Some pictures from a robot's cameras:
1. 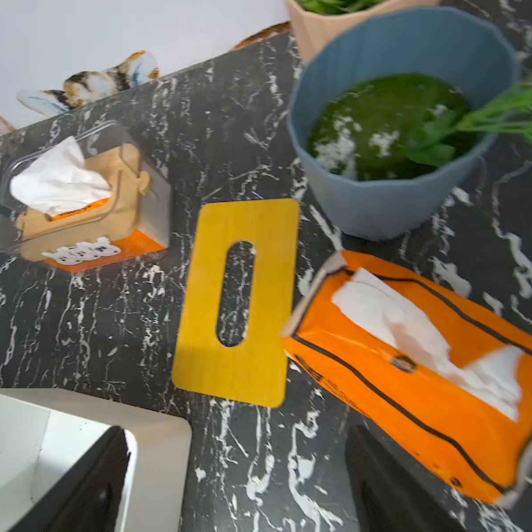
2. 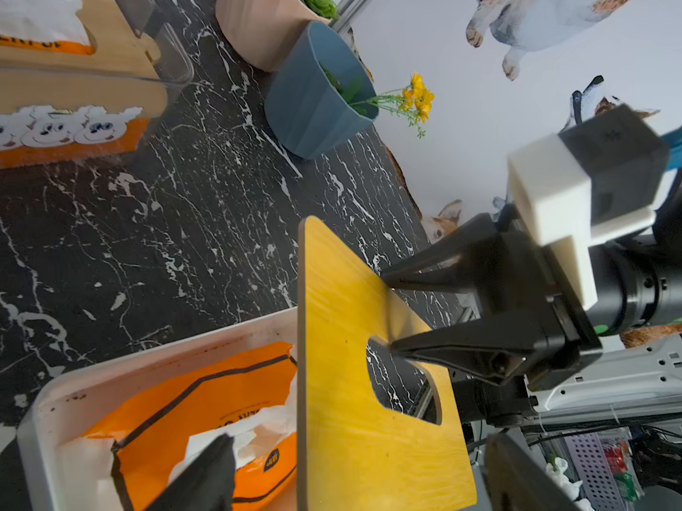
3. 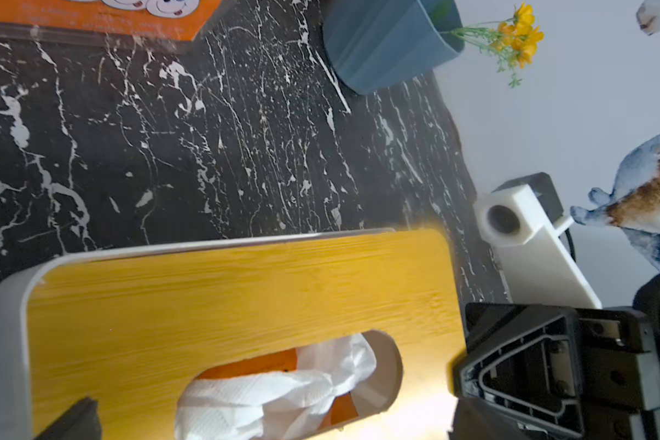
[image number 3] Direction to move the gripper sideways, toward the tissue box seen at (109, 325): left.
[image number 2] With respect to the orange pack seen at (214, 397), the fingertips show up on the right side of the frame.
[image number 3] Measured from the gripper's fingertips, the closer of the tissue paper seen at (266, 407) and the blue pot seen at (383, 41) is the tissue paper.
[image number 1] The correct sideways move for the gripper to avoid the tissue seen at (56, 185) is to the right.
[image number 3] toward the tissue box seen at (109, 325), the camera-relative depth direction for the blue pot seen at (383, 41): closer
